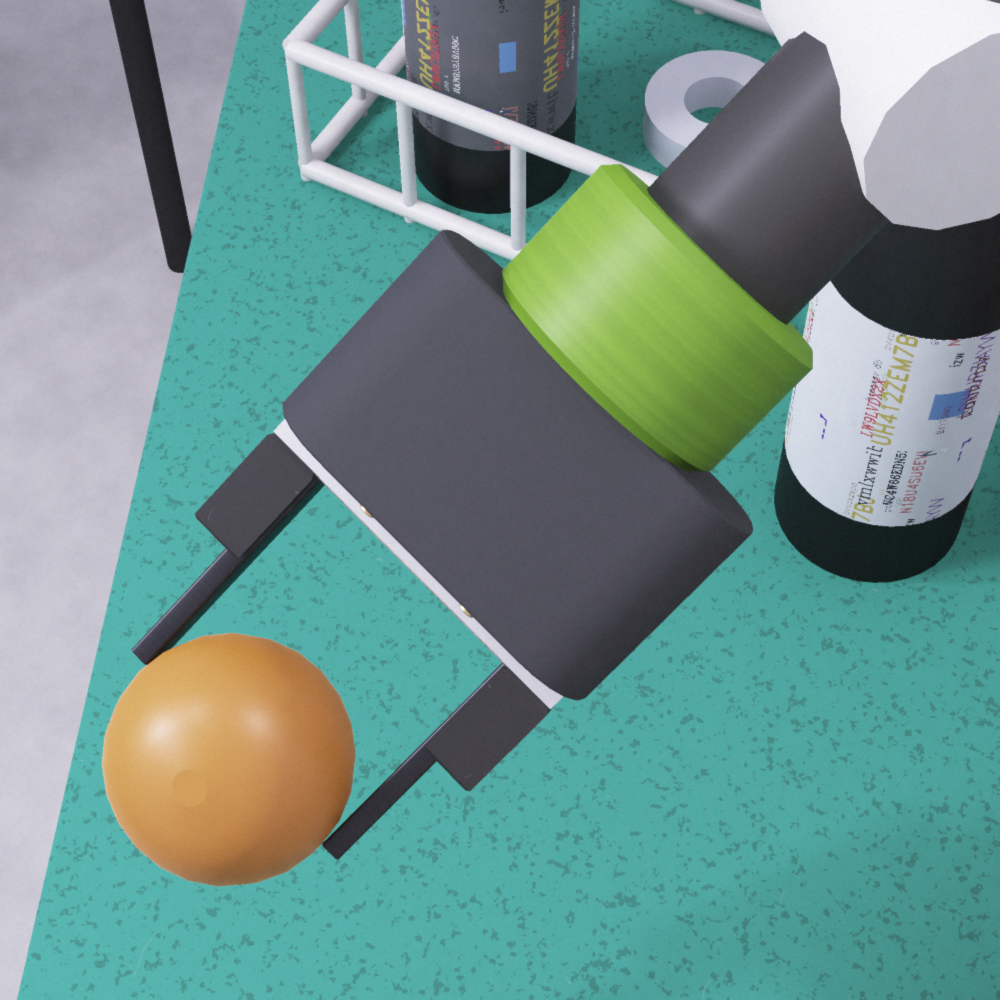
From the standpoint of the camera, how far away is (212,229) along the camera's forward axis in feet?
2.87

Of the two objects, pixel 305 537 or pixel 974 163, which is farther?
pixel 305 537

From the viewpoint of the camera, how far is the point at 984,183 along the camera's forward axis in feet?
1.44

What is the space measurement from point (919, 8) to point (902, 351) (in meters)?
0.25

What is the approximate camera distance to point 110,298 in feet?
5.96

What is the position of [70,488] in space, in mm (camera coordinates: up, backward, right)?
(10, -1691, -378)

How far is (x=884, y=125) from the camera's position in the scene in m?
0.41

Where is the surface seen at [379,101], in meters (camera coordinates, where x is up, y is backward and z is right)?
(0.191, -0.921, -0.058)

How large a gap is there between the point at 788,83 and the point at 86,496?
1.33 meters

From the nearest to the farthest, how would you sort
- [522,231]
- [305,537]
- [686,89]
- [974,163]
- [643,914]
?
[974,163] < [643,914] < [305,537] < [522,231] < [686,89]

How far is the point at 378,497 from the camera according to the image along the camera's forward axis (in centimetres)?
45.9

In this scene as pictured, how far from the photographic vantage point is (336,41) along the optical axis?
3.102ft

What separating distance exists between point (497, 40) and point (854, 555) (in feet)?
0.84

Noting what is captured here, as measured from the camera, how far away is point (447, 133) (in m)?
0.84

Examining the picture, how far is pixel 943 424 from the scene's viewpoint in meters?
0.68

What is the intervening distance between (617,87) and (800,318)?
0.16 metres

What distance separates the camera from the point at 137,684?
1.573 ft

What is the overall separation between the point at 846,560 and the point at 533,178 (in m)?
0.24

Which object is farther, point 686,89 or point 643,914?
point 686,89

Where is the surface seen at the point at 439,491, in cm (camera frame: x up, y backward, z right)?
(0.2, -45.6, -1.4)

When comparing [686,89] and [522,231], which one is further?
[686,89]

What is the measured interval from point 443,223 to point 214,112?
3.808 ft

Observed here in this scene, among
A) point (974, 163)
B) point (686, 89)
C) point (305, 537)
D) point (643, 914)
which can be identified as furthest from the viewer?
point (686, 89)
